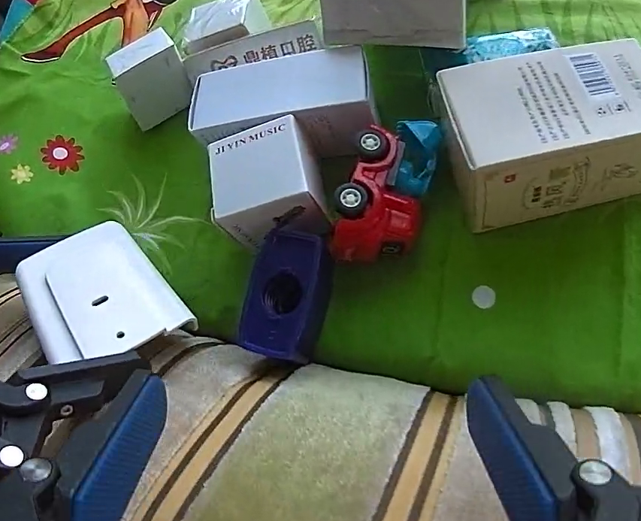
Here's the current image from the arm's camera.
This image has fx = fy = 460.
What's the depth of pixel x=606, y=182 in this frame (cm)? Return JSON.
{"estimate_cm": 16.0}
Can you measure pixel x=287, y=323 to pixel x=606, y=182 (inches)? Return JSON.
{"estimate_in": 5.5}
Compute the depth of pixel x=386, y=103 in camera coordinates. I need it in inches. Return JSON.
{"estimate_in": 9.0}
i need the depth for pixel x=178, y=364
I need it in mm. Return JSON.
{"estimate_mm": 178}
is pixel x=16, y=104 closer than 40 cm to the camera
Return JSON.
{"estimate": true}
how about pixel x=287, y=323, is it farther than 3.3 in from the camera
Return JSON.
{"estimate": true}
